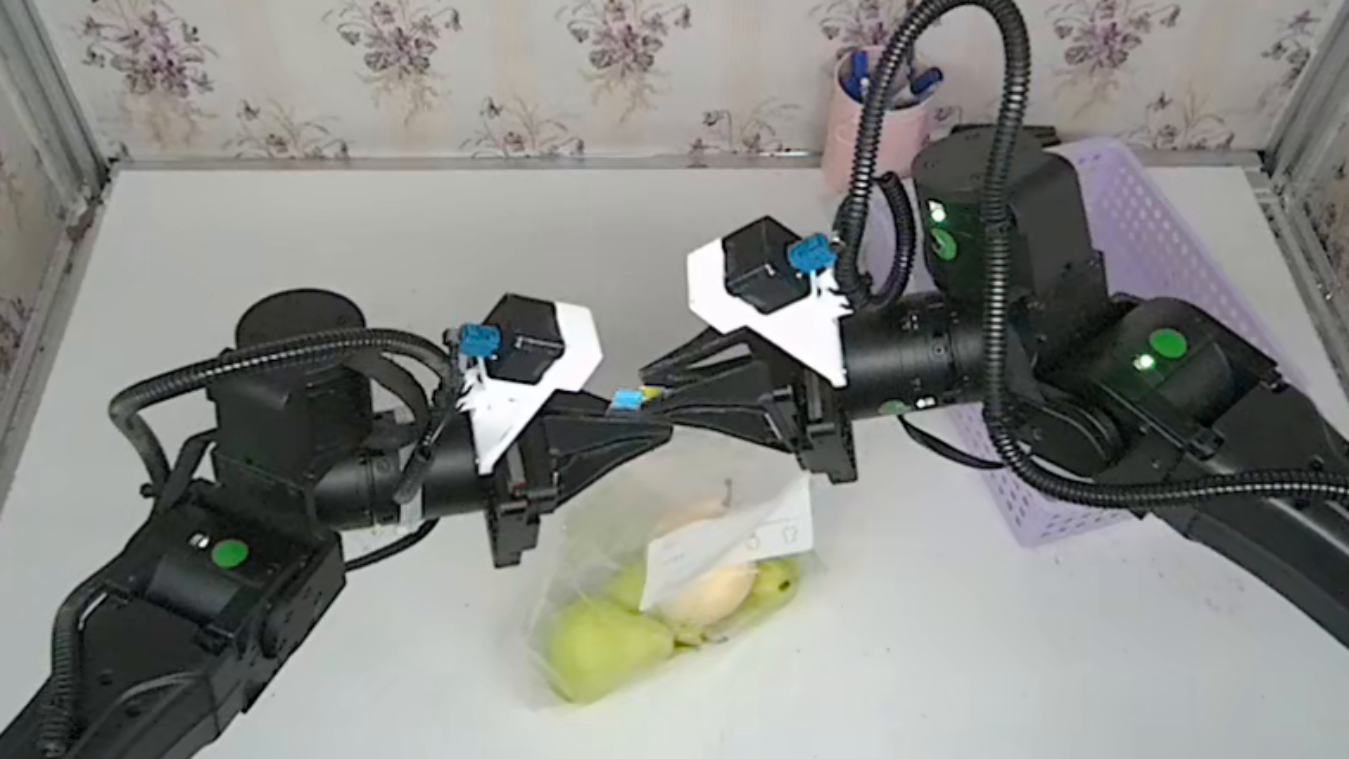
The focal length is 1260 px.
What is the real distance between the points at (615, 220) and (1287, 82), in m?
0.661
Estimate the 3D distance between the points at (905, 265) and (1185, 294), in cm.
59.1
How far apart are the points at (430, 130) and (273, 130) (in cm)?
15.5
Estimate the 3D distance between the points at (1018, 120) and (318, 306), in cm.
31.5
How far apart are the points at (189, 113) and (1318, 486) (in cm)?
104.4
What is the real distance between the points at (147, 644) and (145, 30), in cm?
78.0
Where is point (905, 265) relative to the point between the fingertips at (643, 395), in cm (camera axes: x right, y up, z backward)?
12.5, 6.5, 4.2
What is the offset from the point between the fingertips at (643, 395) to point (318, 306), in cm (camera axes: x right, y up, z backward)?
-14.7, 4.6, 6.7
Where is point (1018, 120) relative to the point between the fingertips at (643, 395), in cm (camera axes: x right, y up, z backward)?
14.9, 12.1, 14.6
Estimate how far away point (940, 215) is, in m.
0.548
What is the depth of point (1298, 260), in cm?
119.4
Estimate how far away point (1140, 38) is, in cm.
118.5
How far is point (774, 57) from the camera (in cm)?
118.5
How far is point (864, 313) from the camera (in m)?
0.578
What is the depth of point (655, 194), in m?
1.243
